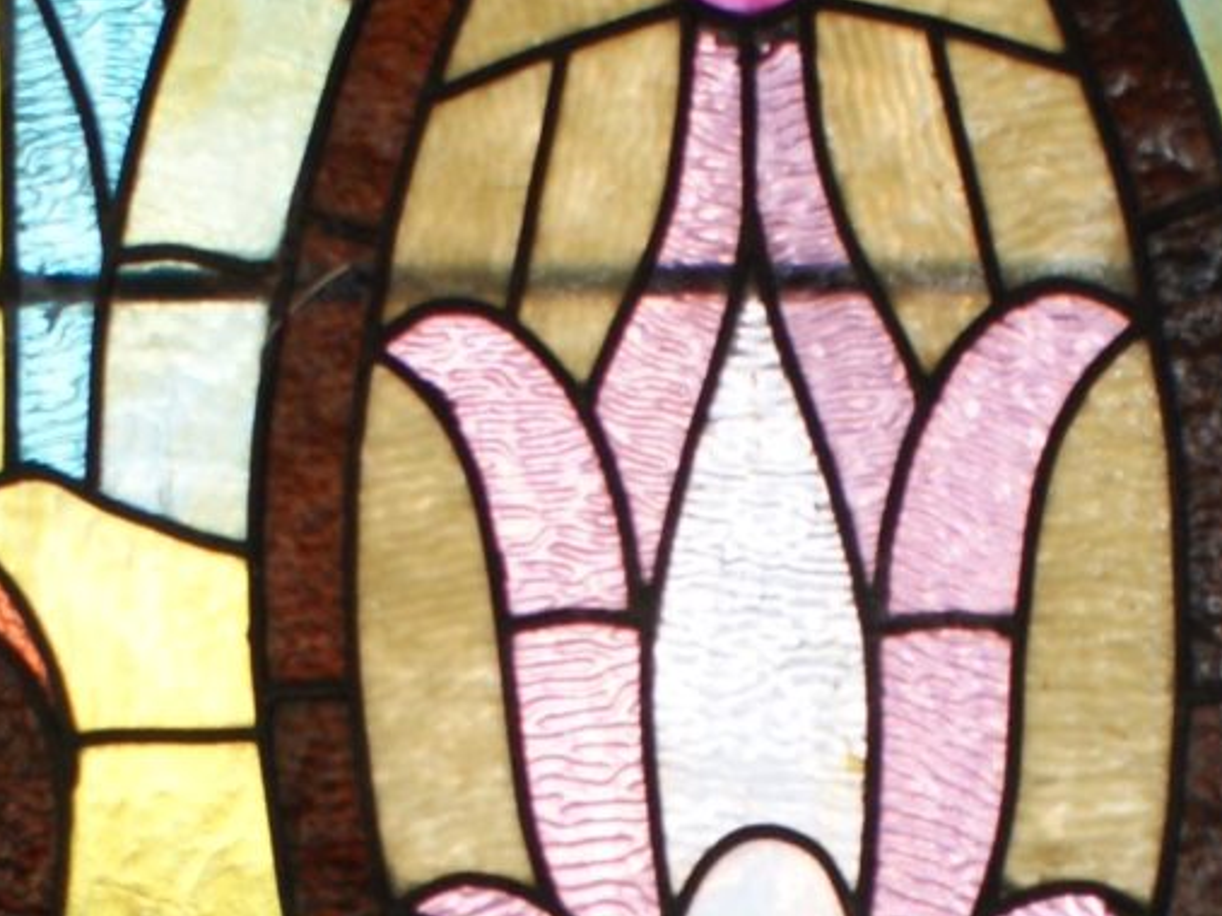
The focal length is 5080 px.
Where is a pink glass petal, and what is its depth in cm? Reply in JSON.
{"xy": [676, 297], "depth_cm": 120.8}
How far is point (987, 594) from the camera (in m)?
1.196
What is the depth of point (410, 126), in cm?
121.6
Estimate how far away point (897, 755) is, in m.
1.202
